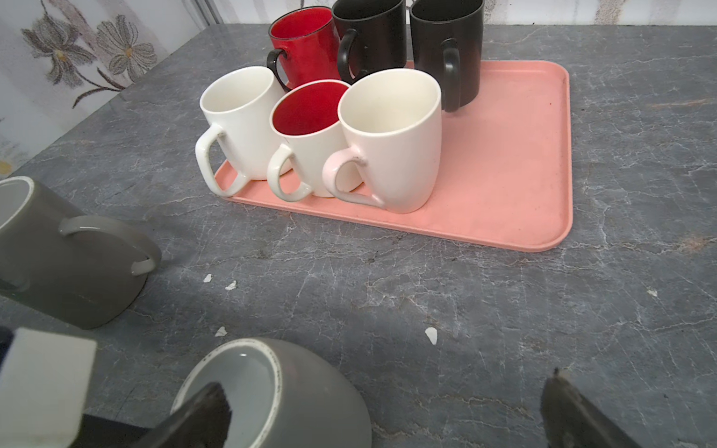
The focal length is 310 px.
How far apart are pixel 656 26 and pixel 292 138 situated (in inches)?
19.83

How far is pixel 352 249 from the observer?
0.989 ft

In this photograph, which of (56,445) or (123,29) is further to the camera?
(123,29)

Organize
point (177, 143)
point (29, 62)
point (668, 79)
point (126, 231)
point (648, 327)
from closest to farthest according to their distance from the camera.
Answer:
point (648, 327) → point (126, 231) → point (668, 79) → point (177, 143) → point (29, 62)

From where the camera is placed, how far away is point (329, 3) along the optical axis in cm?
64.1

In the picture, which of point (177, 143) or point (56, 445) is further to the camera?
point (177, 143)

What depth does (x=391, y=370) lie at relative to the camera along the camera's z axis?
0.231m

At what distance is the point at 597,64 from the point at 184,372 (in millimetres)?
542

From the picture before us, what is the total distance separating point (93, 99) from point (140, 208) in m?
0.387

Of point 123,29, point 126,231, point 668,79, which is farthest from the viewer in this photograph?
point 123,29

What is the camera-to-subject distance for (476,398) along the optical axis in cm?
20.8

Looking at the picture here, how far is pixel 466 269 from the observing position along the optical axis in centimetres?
26.1

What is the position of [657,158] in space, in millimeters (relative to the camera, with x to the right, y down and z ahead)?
(284, -58, 276)

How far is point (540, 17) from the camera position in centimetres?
48.7

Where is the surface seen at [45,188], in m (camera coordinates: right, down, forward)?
(-0.248, -0.027, 0.275)

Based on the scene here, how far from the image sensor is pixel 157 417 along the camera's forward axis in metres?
0.256

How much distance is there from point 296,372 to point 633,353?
21.8 cm

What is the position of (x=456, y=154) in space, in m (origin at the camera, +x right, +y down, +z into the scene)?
(0.109, -0.071, 0.335)

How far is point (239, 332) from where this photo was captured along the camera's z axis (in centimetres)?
28.0

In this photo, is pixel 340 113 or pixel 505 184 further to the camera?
pixel 505 184

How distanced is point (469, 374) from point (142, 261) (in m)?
0.313

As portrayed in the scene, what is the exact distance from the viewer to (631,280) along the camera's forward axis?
22.3 centimetres

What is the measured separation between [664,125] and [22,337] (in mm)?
467
